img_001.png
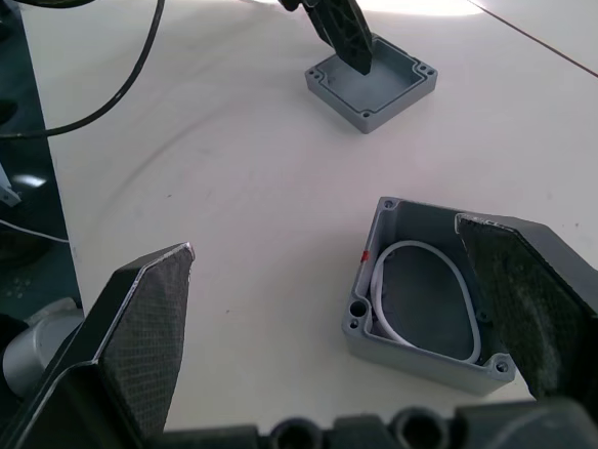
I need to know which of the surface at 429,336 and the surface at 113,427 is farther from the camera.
surface at 429,336
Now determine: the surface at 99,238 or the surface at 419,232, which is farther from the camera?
surface at 99,238
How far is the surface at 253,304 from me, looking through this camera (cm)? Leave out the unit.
23.9
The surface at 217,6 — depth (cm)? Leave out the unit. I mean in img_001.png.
43.0
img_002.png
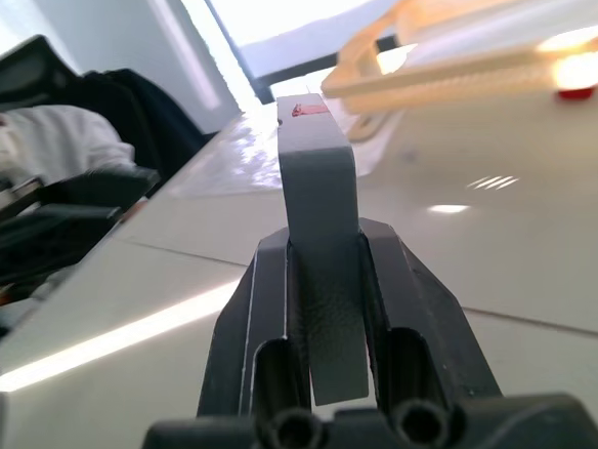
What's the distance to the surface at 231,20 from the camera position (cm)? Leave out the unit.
105.4
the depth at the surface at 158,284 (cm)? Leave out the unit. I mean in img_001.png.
8.3
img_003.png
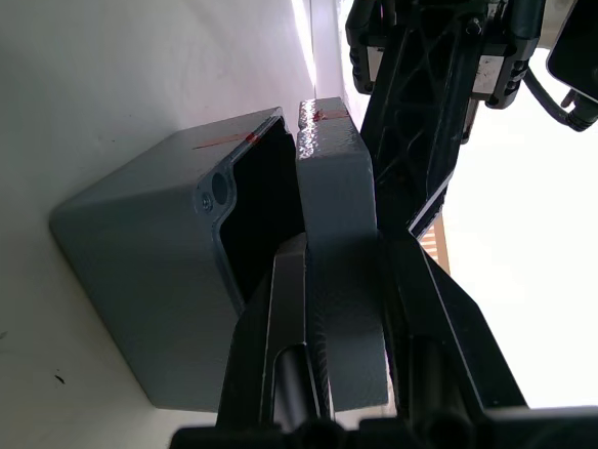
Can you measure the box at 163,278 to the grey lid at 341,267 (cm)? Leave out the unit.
4.7
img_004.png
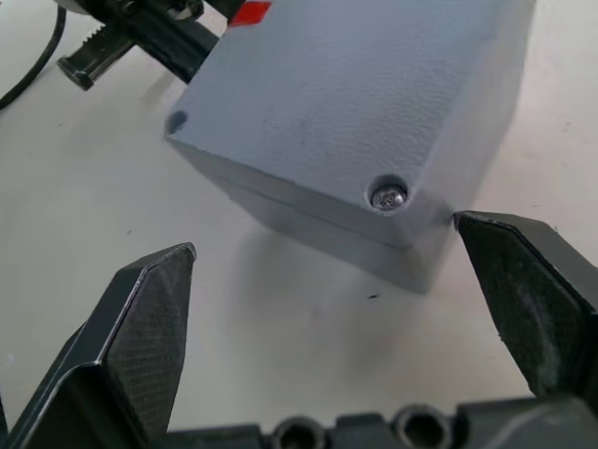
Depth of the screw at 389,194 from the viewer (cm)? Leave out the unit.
7.4
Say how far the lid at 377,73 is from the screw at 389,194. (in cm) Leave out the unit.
3.1
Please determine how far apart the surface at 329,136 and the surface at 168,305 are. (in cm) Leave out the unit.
5.0
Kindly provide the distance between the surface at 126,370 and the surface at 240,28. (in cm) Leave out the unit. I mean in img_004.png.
9.0
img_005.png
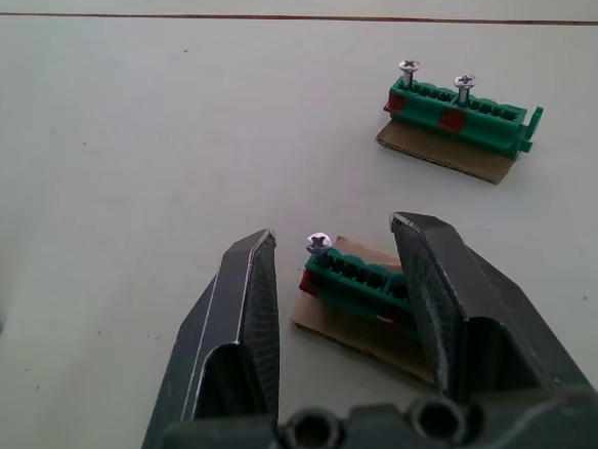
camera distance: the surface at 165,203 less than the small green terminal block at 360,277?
no
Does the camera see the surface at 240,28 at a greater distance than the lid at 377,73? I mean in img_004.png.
yes
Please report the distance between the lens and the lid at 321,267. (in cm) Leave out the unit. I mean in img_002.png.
8.6
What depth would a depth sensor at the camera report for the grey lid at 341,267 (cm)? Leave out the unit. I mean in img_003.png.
9.0
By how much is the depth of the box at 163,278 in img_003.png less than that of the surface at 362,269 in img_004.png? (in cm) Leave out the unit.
2.8
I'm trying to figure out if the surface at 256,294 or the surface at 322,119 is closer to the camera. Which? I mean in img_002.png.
surface at 256,294
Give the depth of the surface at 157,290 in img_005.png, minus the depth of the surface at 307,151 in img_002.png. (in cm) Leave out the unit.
4.6
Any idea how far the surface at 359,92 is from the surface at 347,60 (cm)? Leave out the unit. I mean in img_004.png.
1.1
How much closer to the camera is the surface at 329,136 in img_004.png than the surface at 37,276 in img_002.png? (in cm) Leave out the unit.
10.7
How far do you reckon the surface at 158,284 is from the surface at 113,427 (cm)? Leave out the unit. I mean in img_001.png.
2.8
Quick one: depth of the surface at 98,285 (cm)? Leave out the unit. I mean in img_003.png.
10.9
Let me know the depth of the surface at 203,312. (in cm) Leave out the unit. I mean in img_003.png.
10.7
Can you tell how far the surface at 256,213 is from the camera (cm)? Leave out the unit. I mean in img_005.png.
13.7
